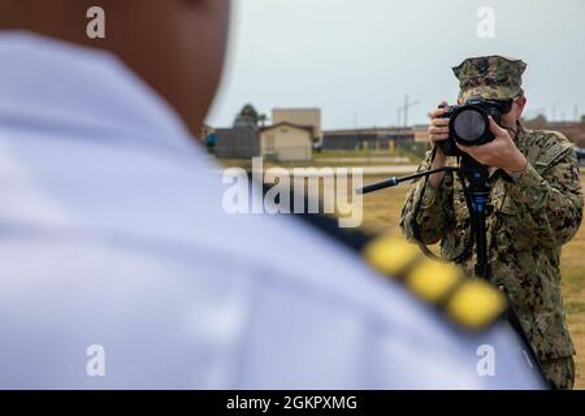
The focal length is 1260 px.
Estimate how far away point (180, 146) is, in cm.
190.0
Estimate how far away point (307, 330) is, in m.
1.87
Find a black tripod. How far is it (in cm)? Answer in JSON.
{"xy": [476, 228], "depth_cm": 382.6}
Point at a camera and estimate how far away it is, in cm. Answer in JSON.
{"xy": [471, 122], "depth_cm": 375.6}
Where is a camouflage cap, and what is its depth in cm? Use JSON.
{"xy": [490, 77], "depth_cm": 390.8}
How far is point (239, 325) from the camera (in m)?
1.85
